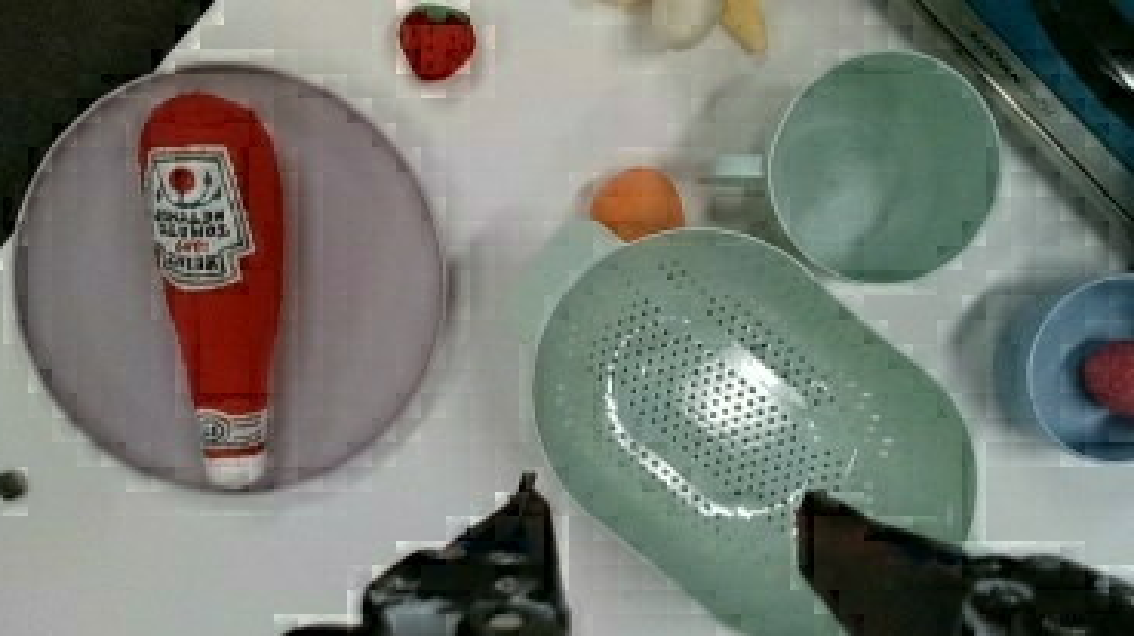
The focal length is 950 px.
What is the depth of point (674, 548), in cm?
54.0
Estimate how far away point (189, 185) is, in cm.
50.7
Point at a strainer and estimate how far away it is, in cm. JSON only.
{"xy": [754, 416], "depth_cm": 54.7}
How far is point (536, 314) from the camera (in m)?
0.559
